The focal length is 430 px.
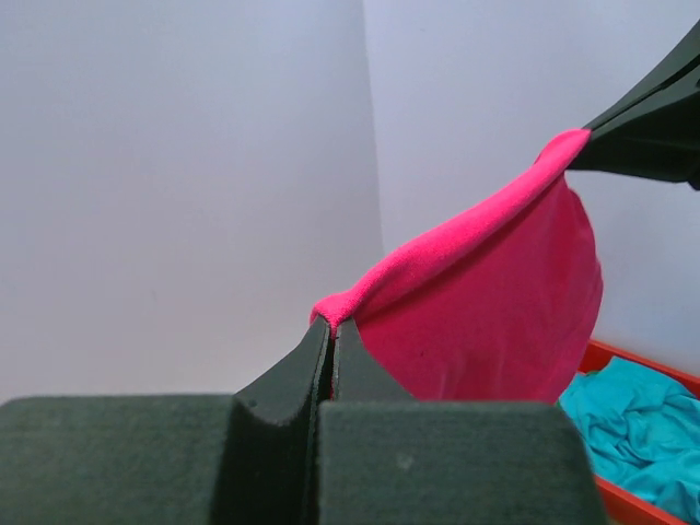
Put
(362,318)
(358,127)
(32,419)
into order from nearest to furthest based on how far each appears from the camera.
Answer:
(32,419) < (362,318) < (358,127)

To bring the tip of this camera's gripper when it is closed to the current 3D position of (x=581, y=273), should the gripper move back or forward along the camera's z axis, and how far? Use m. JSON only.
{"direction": "forward", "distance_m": 0.113}

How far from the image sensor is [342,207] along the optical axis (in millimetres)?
922

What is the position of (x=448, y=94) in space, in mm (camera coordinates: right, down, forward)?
(178, -321, 790)

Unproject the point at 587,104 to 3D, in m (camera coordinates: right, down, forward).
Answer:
(0.364, -0.253, 0.657)

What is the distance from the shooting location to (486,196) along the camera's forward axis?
83.5cm

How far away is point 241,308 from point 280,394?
0.732 meters

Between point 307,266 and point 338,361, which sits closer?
point 338,361

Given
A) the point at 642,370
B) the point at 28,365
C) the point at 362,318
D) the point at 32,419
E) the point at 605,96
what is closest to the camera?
the point at 32,419

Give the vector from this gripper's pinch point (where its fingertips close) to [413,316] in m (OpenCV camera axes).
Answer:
(0.030, 0.000, 0.016)

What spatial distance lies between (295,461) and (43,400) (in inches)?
1.12

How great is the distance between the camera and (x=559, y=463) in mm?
31

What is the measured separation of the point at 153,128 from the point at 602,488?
79.0 centimetres

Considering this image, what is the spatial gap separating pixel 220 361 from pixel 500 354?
2.147 ft

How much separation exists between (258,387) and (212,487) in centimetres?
5.2

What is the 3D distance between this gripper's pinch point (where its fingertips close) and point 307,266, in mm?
742

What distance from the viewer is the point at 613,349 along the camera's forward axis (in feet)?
2.602

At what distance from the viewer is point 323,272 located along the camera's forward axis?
92.8 centimetres

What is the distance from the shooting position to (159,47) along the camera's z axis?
0.570m

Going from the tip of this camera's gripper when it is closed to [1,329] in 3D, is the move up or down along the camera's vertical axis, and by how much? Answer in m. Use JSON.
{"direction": "down", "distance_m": 0.056}

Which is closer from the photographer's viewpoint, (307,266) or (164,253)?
(164,253)

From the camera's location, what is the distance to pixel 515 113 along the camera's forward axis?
0.730 m

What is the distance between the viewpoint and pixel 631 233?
69.8 cm

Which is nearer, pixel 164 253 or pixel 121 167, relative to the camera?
pixel 121 167

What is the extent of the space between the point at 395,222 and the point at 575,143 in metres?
0.759

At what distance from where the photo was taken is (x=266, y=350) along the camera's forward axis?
86.1cm

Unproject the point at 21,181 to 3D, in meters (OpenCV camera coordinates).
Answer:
(-0.385, -0.101, 0.491)
